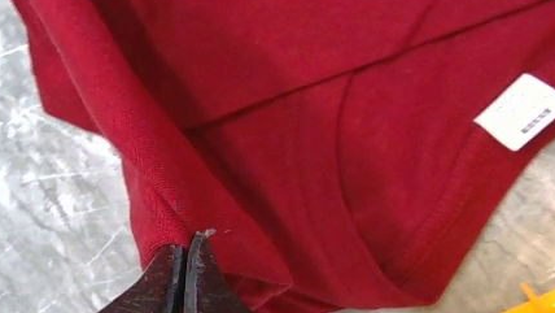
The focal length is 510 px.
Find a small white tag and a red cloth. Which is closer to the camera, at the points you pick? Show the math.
Small white tag: pixel (531, 104), depth ≈ 19.2 cm
Red cloth: pixel (287, 47), depth ≈ 22.7 cm
Comparison: 19.2 < 22.7
Closer: small white tag
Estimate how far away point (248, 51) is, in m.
0.233
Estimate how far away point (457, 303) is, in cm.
22.2
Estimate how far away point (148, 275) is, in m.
0.113
